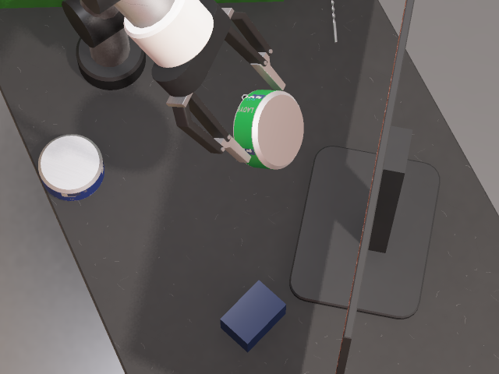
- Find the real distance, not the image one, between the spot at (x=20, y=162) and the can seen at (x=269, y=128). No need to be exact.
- 4 feet
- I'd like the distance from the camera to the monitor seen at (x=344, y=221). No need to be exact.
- 6 feet
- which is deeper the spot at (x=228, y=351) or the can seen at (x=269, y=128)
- the spot at (x=228, y=351)
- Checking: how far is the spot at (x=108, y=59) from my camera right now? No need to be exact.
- 7 feet
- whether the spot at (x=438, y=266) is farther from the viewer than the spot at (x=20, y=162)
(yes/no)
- no
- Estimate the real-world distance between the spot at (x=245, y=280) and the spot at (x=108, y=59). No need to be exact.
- 1 foot
